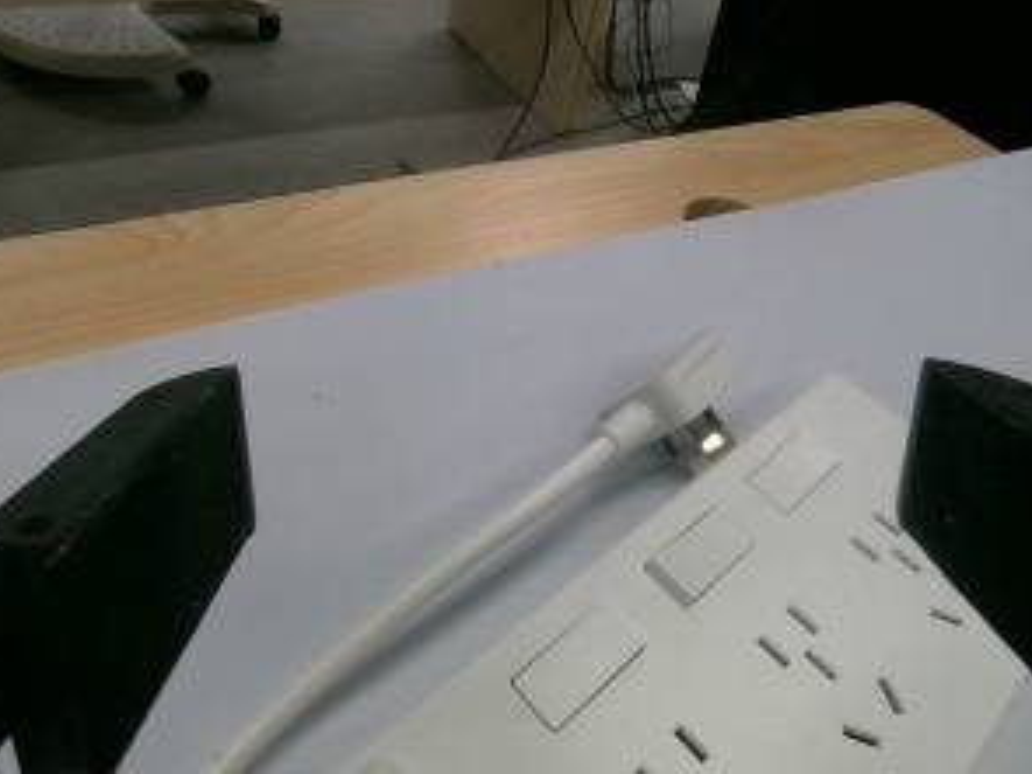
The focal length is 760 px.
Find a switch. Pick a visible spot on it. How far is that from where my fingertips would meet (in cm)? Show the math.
Where the fingertips would meet: at (558, 404), depth ≈ 11.4 cm
Switch: at (701, 555), depth ≈ 18.7 cm
Ahead = object depth − fingertip depth = 18.7 − 11.4 = 7.3 cm
Right of the fingertips ≈ 4.2 cm
Down from the fingertips ≈ 4.2 cm
Distance = √(ahead² + right² + down²) = √(7.3² + 4.2² + 4.2²) = 9.4 cm
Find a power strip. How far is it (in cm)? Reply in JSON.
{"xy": [764, 642], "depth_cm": 17.4}
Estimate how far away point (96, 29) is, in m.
1.509
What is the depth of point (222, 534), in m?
0.089
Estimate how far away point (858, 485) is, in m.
0.212
